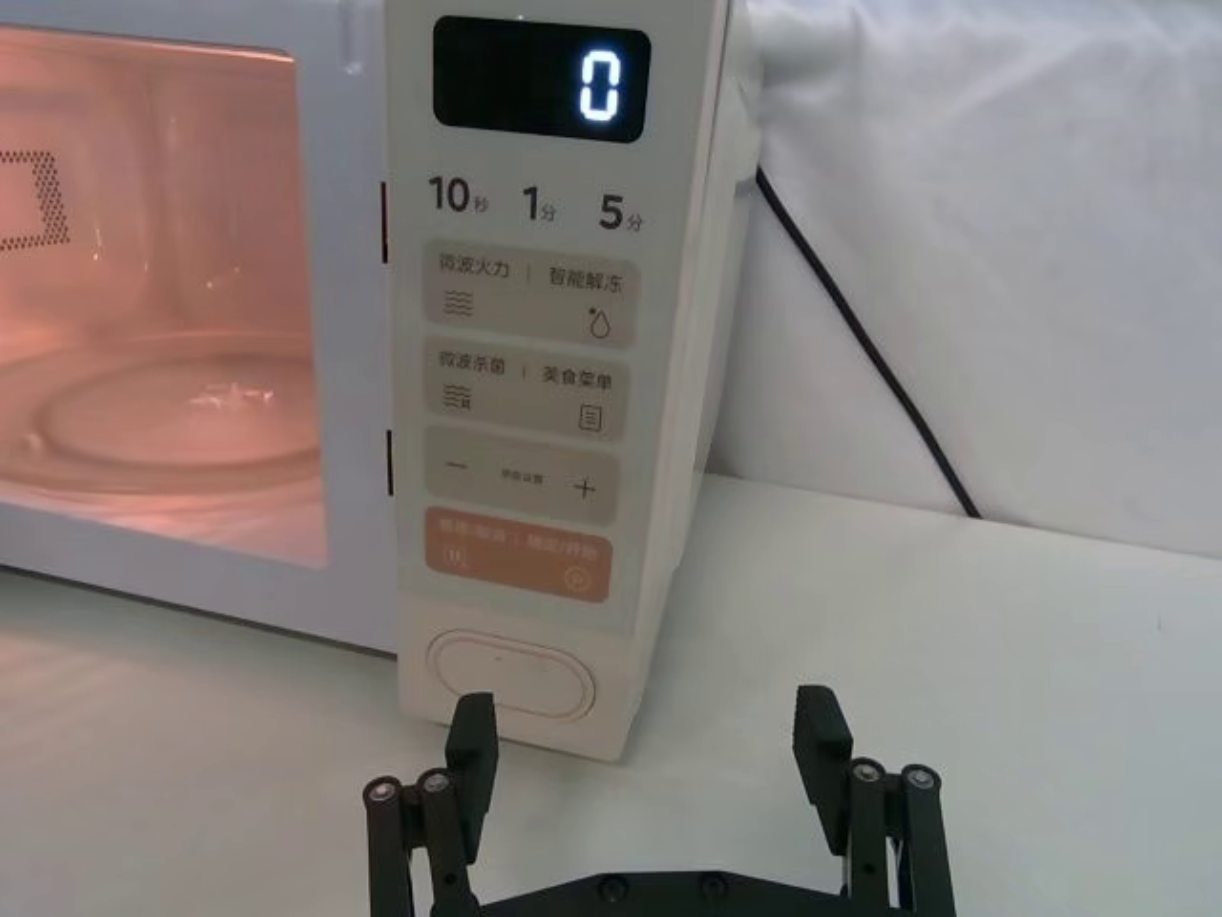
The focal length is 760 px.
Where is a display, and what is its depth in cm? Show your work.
Location: (541, 79)
Opposite edges: (434, 69), (647, 87)
Apparent size = √((647 − 434)² + (87 − 69)²) = 214 px
True size ≈ 5.1 cm
Distance = focal length × true size ÷ apparent size = 760 × 5.1 ÷ 214 = 18.1 cm
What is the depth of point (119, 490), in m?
0.321
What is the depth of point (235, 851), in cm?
22.4
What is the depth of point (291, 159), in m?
0.509
